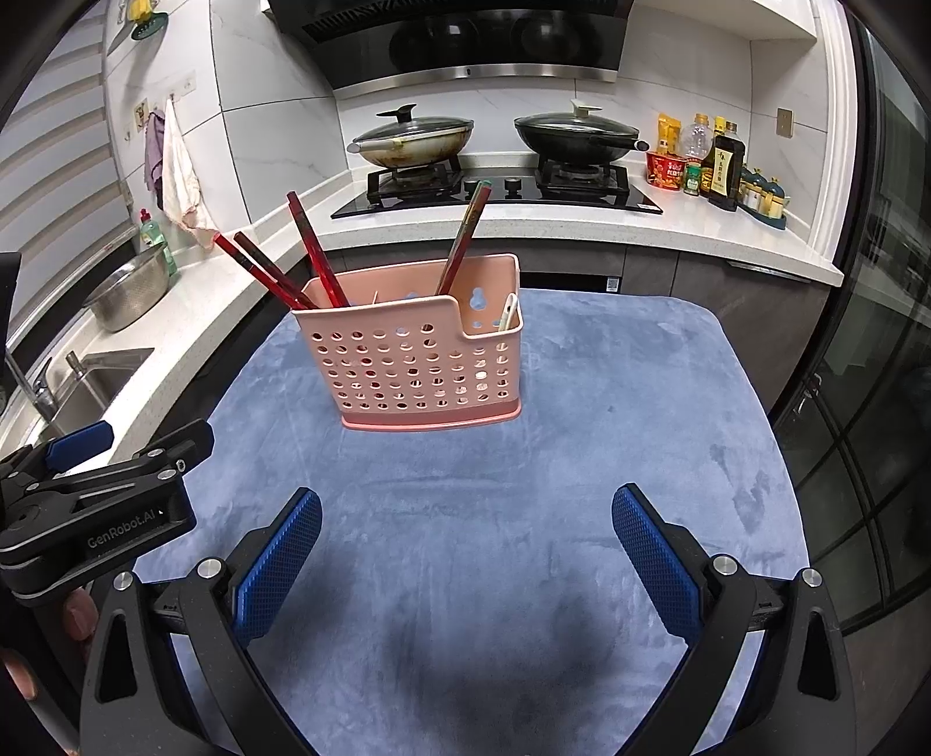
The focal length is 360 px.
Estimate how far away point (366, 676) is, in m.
0.196
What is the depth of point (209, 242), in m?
0.678
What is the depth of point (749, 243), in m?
0.555
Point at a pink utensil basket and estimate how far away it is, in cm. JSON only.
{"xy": [412, 360], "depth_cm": 29.7}
